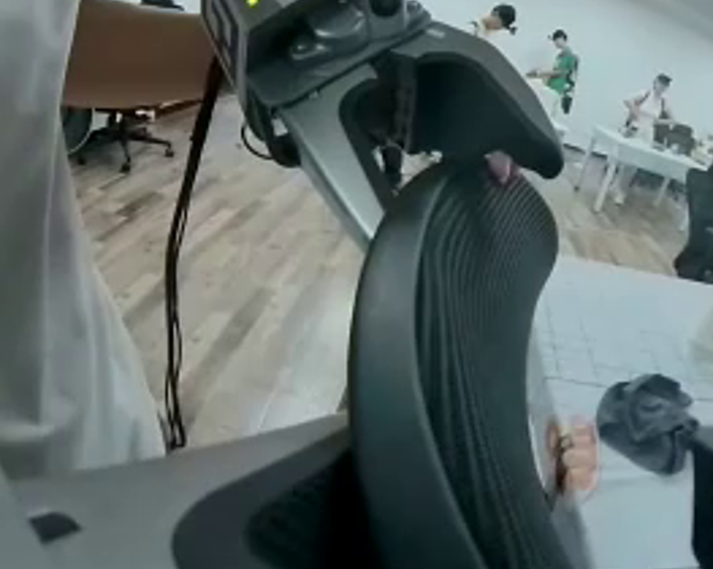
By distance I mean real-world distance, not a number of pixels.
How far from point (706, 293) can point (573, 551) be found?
82.6 cm

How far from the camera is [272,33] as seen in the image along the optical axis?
0.172 meters

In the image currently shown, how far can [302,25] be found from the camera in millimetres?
178

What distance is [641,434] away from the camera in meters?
0.456

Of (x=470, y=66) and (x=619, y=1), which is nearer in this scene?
(x=470, y=66)

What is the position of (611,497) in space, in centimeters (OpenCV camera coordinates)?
(28.2, 27.9, 41.6)

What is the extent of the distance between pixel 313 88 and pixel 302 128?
0.021 meters

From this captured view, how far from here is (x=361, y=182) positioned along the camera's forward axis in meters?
0.158

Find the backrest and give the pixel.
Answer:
(445, 432)

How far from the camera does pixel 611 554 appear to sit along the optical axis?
1.200 feet

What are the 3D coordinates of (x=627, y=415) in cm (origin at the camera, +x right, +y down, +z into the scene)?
(35.5, 20.1, 47.8)

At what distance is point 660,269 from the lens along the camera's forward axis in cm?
246.1

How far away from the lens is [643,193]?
3.900 metres

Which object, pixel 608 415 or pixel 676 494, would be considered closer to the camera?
pixel 676 494

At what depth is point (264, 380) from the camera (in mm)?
1516

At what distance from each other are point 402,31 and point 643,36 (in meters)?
5.772

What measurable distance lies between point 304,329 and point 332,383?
29.3 centimetres

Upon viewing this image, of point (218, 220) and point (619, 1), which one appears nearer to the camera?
point (218, 220)
